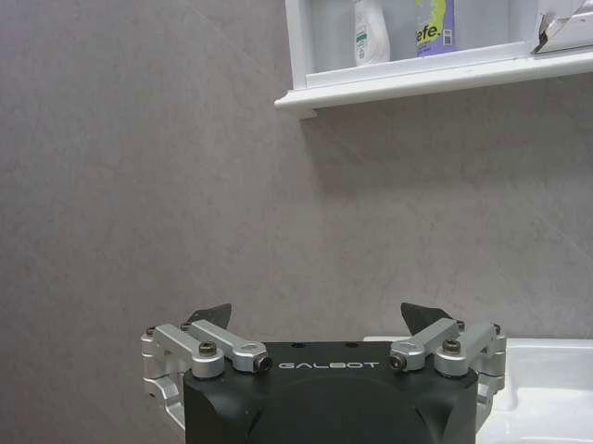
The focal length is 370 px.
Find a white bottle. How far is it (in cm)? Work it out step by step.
Position in the image: (372, 37)
Opposite edges: (354, 32), (386, 32)
Size in pixels = 386 - 354 = 32 px
True size: about 4.0 cm
Distance from the camera = focal length * true size / size in pixels = 370 * 4.0 / 32 = 46.2 cm
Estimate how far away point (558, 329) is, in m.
0.549
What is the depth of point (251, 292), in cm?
66.0
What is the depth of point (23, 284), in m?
0.783
